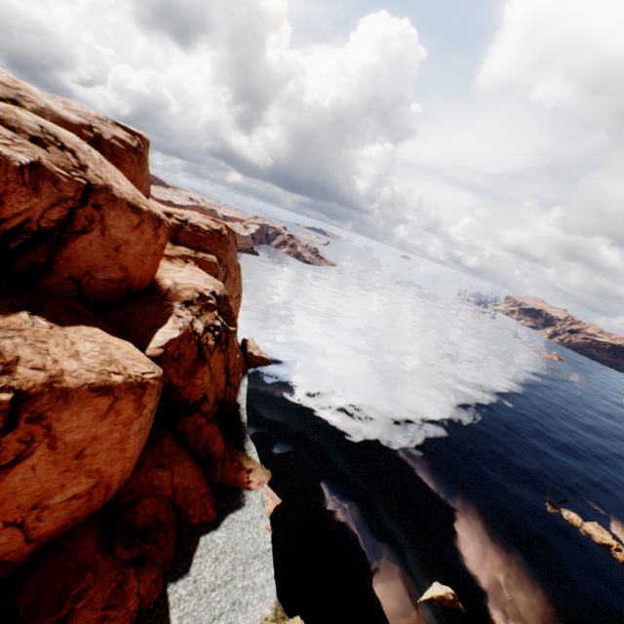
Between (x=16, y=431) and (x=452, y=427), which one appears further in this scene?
(x=452, y=427)

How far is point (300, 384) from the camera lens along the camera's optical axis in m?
50.9

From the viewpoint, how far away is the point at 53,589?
16.9 meters

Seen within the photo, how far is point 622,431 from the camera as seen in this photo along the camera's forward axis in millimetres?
77125

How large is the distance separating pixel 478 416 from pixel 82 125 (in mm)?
71693

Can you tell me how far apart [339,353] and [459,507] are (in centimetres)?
3482

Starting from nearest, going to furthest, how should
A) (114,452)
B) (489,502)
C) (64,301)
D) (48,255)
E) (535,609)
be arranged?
(114,452) < (64,301) < (48,255) < (535,609) < (489,502)

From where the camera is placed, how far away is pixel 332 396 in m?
50.7

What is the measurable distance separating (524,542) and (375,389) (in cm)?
2777

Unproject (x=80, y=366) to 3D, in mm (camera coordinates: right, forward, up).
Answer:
(-13023, 17547, -3043)

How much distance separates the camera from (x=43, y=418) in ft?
51.1

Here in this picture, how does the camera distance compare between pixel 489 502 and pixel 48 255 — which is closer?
pixel 48 255

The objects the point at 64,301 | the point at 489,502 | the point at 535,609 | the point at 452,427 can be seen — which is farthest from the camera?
the point at 452,427

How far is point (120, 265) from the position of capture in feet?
88.1

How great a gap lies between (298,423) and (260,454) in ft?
26.1

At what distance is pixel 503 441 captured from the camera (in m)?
54.7

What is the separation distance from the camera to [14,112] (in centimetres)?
2080

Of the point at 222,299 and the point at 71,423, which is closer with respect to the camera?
the point at 71,423

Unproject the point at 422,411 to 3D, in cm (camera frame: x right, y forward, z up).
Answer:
(1956, 5516, -1767)

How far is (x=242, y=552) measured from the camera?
81.1 ft

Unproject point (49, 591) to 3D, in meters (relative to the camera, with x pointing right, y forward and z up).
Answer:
(-14.15, 16.80, -15.04)

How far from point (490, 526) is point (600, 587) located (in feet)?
37.2

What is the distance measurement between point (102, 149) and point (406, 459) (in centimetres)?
4921
